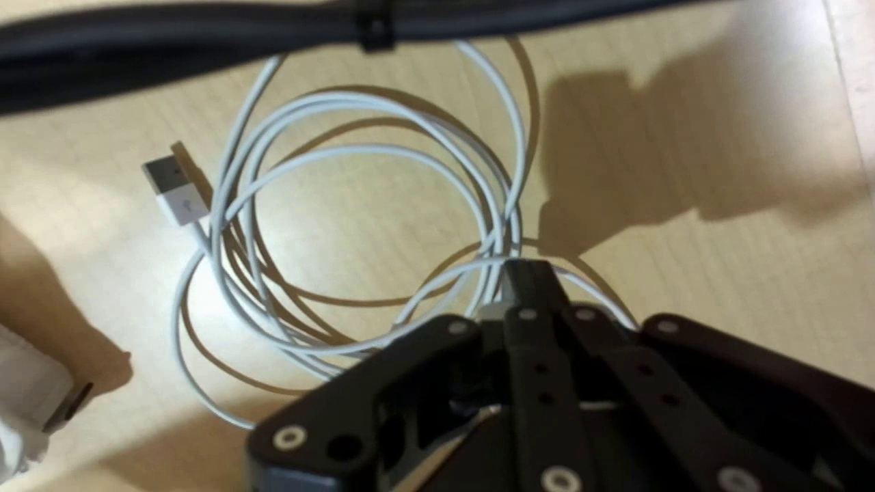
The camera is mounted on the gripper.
Where in the image do you see a plug, and how far from the camera (in millimeters)? <176, 191>, 186mm
